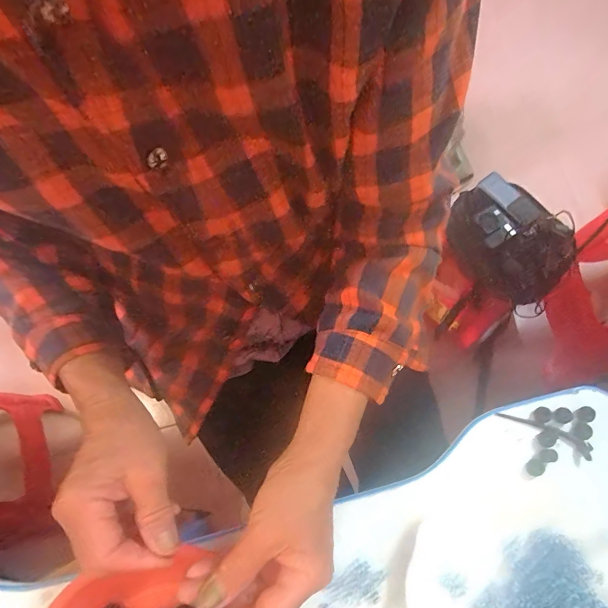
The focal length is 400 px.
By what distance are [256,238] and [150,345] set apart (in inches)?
8.12

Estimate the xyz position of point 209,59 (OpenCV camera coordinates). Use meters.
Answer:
(-0.040, -0.107, 0.203)

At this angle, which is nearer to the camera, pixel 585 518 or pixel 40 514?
pixel 585 518

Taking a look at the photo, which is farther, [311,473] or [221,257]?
[221,257]

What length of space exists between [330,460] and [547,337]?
0.932 metres

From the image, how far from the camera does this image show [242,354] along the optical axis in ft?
1.458

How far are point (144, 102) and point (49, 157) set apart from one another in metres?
0.073

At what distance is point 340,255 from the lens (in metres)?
0.370

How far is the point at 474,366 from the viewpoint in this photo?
3.707 ft

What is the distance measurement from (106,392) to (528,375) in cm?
104.1

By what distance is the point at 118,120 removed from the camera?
0.219m

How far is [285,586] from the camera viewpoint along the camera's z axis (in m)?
0.236

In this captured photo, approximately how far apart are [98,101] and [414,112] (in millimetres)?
172

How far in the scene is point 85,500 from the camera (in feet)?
0.894

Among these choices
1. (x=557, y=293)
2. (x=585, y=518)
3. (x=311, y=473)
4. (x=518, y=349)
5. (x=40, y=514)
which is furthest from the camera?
(x=518, y=349)

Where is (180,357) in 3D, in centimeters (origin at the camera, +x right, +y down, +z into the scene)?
(-13.3, 6.3, 45.6)

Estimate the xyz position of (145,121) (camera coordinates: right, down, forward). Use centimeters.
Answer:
(-7.6, -8.8, 22.5)

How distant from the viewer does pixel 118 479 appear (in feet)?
0.932

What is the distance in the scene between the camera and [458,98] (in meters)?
0.270

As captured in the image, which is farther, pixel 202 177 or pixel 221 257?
pixel 221 257

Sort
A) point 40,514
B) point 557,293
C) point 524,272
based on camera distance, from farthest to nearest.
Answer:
point 557,293
point 40,514
point 524,272

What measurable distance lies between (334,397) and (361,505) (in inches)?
4.90

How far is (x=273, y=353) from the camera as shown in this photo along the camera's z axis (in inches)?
17.67
